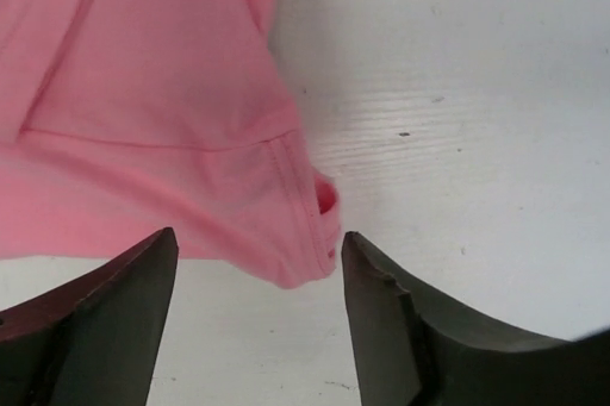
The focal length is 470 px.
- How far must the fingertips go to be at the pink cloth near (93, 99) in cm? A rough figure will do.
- 12 centimetres.
